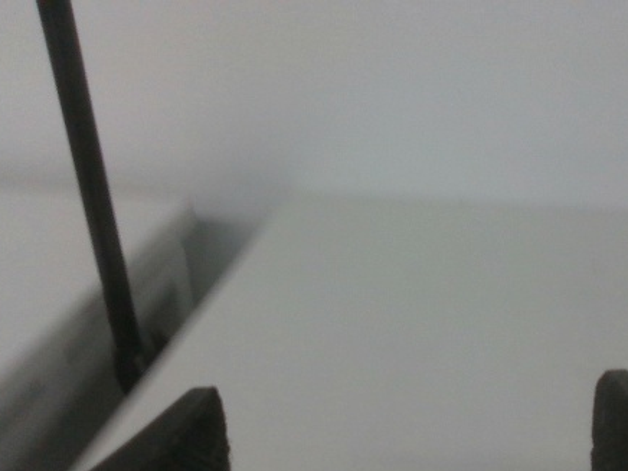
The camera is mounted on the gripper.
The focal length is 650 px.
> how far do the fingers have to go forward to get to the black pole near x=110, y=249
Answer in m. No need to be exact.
0.35 metres
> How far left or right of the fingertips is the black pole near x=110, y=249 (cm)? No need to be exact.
left by 21 centimetres
